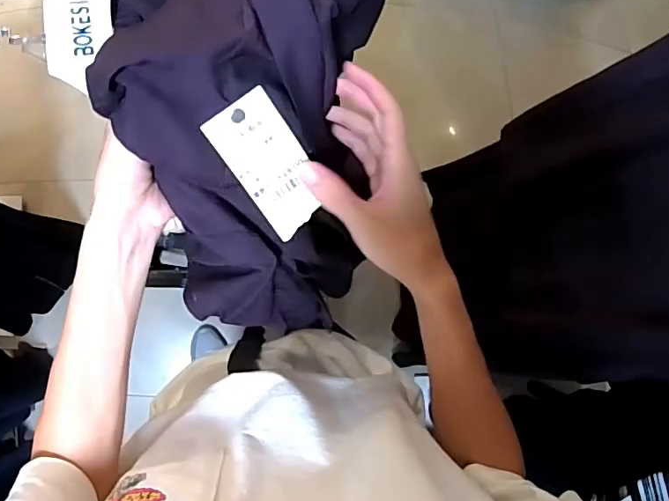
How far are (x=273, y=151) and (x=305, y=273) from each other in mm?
141

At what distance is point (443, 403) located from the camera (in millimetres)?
395

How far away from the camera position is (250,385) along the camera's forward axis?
16.08 inches

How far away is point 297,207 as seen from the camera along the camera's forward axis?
0.358 meters

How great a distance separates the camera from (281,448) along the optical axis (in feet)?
1.148

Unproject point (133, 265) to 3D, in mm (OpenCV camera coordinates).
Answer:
(-139, 10, 360)

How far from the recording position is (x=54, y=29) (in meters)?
0.332

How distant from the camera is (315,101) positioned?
14.42 inches

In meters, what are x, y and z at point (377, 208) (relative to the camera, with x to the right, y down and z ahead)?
(0.028, -0.027, 0.346)

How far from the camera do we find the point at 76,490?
1.043 feet

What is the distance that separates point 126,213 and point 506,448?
0.340 m

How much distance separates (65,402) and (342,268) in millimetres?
270

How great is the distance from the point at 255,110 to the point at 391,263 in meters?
0.130

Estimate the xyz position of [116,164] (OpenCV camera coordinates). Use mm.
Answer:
(-141, -58, 333)

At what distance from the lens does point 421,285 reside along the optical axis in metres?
0.358

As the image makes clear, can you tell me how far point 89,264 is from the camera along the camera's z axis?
0.348 m
